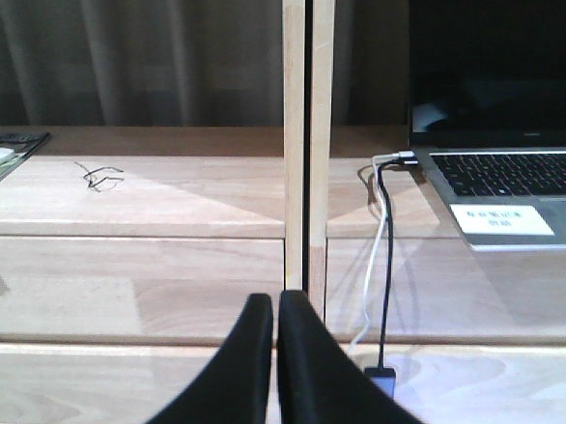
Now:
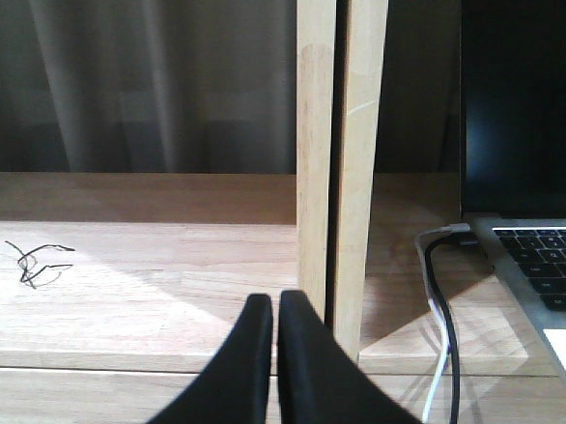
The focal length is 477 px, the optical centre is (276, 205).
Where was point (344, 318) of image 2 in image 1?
[316, 194]
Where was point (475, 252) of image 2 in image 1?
[417, 171]
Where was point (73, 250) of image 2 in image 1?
[123, 171]
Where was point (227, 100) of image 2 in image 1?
[233, 70]
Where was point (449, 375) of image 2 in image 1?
[386, 237]
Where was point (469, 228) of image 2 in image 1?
[413, 154]
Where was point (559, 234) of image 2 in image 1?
[477, 156]
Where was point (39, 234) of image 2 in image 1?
[94, 162]
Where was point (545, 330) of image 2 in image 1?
[451, 205]
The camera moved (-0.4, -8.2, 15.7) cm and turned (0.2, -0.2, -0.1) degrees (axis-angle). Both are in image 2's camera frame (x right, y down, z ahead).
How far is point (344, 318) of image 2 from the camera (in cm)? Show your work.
Match in image 1: (316, 194)
Lens distortion: small
Corrected for the turn = (316, 194) rotated by (-0.2, 0.2, 0.1) degrees = (318, 196)
Disparity in y = 196 − 318 = -122 px
Pixels from centre = 196 − 205 = -9 px
Depth = (focal length × move down − pixels from centre × move ahead) / disparity = (477 × (-8.2) − (-9) × 15.7) / (-122) = (-3911.4 − (-141.3)) / (-122) = -3770.1 / (-122) = 30.9 cm
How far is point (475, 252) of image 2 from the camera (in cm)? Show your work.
Match in image 1: (417, 171)
Lens distortion: small
Corrected for the turn = (417, 171) rotated by (-0.2, 0.2, 0.1) degrees = (419, 173)
Disparity in y = 173 − 252 = -79 px
Pixels from centre = 173 − 205 = -32 px
Depth = (focal length × move down − pixels from centre × move ahead) / disparity = (477 × (-8.2) − (-32) × 15.7) / (-79) = (-3911.4 − (-502.4)) / (-79) = -3409 / (-79) = 43.2 cm
